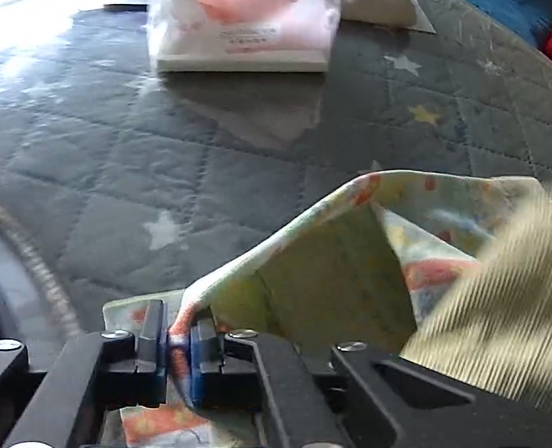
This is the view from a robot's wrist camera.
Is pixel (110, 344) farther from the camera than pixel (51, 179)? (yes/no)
No.
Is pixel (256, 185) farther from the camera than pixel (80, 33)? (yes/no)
No.
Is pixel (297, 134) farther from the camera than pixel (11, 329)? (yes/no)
Yes.
